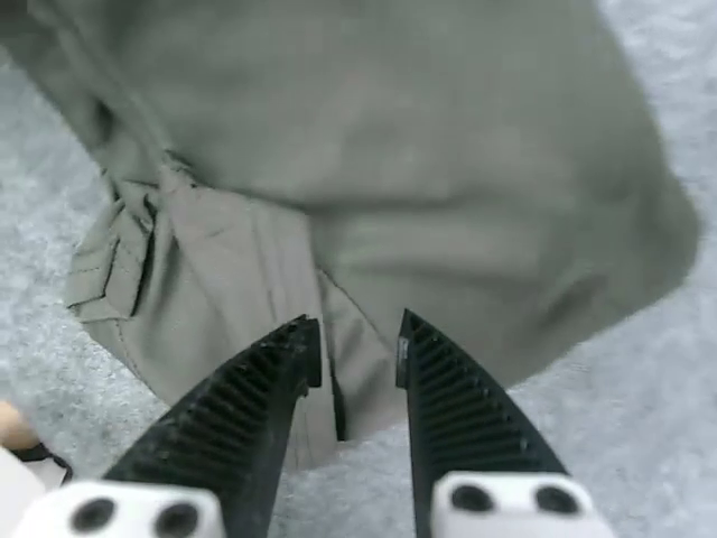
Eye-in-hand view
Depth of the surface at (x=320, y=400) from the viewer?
Roughly 0.201 metres.
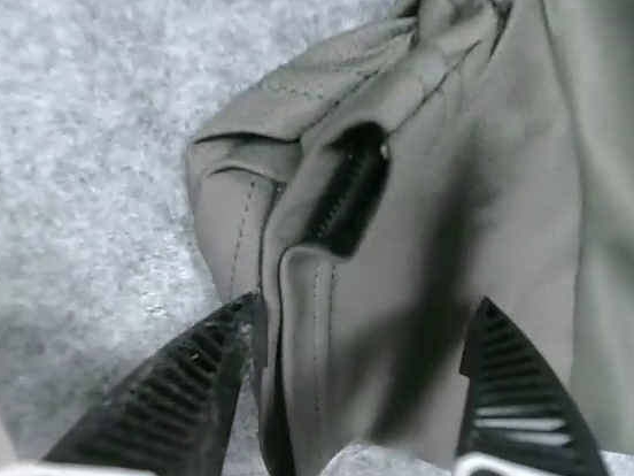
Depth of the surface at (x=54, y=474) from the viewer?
Roughly 0.072 metres.
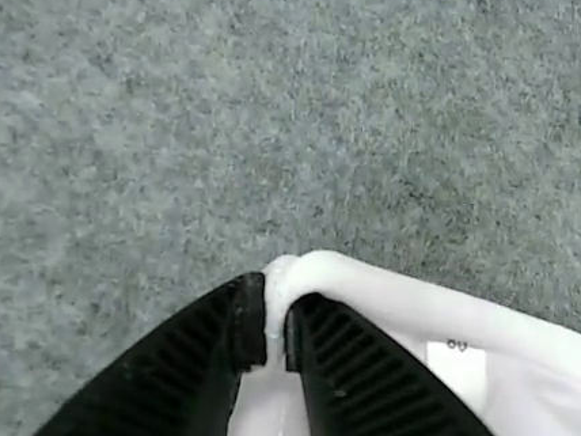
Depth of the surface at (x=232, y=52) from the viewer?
Roughly 0.157 metres.
